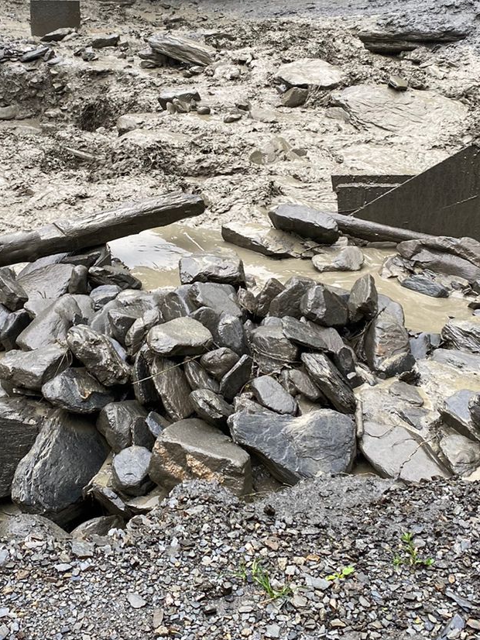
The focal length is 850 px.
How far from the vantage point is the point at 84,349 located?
20.2 feet

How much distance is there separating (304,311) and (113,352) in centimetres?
157

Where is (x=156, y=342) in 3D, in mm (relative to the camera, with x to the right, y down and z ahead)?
(-587, 155, 6001)

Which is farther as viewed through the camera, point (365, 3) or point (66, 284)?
point (365, 3)

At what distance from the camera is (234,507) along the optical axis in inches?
202

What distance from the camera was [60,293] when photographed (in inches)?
298

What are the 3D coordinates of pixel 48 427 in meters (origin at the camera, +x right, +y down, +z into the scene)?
(-1.37, 0.76, 6.13)

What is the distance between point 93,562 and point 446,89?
36.0 feet

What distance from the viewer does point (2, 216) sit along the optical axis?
37.7ft

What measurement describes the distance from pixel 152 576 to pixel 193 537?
0.34 meters

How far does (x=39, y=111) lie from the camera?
597 inches

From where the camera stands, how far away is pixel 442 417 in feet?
19.6

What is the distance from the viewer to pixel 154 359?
6.04 metres

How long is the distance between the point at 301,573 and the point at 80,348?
247 cm

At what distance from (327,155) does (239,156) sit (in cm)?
126

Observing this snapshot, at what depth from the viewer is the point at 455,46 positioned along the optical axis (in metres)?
15.0

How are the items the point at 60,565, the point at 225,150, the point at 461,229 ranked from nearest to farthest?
the point at 60,565 → the point at 461,229 → the point at 225,150

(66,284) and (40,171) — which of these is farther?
(40,171)

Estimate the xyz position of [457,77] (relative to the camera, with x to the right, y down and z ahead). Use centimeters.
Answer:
(358, -399, 1389)

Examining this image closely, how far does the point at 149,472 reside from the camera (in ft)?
18.8

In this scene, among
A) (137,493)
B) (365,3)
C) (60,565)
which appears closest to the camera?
(60,565)

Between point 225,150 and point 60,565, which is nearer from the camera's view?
point 60,565

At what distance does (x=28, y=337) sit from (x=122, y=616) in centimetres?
299
